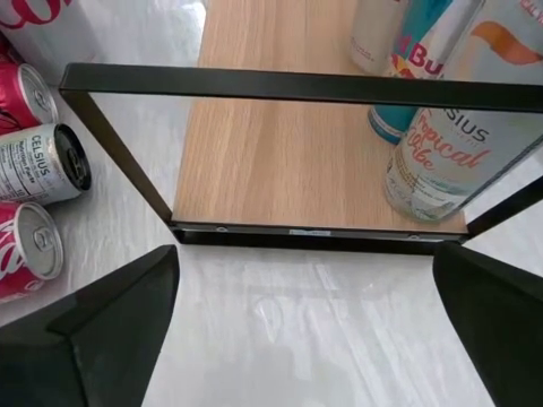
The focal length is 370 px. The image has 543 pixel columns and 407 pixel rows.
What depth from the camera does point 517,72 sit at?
0.128 meters

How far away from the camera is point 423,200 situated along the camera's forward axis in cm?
21.6

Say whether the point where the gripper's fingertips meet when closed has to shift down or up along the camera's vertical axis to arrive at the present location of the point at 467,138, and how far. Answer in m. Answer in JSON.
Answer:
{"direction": "up", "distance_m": 0.047}

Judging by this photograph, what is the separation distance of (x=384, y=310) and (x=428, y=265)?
0.050 metres

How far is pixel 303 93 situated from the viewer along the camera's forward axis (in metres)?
0.118

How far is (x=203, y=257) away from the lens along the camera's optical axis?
280 mm

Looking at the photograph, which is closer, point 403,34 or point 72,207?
point 403,34

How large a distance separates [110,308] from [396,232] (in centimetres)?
20.8

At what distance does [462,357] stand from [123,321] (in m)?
0.251

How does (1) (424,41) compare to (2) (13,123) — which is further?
(2) (13,123)

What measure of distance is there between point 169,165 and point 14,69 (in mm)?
134

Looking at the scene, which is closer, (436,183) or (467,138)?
(467,138)

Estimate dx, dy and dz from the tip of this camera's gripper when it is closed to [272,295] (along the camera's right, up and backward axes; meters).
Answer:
(-0.011, -0.048, -0.158)

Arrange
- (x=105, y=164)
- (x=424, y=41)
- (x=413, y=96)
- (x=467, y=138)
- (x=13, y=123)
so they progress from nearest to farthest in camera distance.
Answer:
(x=413, y=96) → (x=467, y=138) → (x=424, y=41) → (x=13, y=123) → (x=105, y=164)

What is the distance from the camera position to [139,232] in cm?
28.8

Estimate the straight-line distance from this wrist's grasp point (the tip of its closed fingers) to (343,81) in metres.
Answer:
0.061

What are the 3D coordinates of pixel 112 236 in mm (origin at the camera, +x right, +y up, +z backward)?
(-124, -26, -287)

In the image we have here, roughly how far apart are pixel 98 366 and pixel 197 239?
21.4cm

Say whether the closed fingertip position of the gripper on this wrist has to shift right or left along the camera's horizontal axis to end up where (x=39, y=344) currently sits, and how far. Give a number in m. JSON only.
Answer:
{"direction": "left", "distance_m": 0.045}

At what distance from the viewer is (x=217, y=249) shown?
283 mm

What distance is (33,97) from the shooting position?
286mm

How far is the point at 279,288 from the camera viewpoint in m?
0.269

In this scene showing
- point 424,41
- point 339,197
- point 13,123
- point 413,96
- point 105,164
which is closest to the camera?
point 413,96

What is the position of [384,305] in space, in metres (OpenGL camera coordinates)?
(0.081, -0.074, -0.264)

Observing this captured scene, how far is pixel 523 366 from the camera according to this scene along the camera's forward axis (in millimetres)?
74

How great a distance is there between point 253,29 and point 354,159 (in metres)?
0.150

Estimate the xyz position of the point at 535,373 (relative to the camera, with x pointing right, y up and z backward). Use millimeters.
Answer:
(52, -33, -71)
